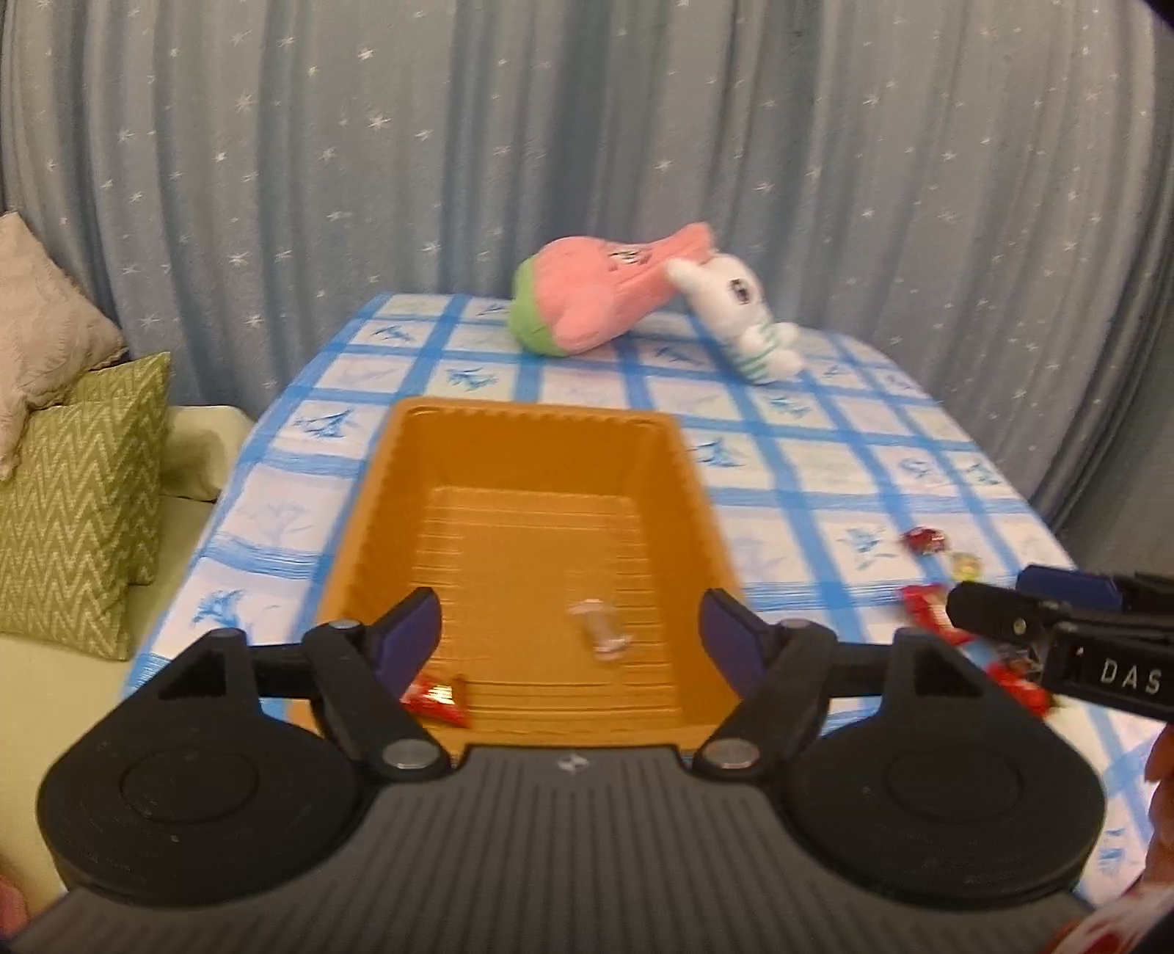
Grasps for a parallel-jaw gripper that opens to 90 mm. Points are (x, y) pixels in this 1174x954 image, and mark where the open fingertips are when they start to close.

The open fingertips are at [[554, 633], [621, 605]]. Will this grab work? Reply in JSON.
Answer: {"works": true}

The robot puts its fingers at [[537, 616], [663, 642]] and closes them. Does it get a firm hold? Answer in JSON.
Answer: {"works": false, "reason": "blocked"}

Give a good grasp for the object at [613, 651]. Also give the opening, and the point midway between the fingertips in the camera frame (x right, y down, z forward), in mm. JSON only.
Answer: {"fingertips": [[570, 646], [628, 622]], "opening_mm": 41, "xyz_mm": [17, 103, 322]}

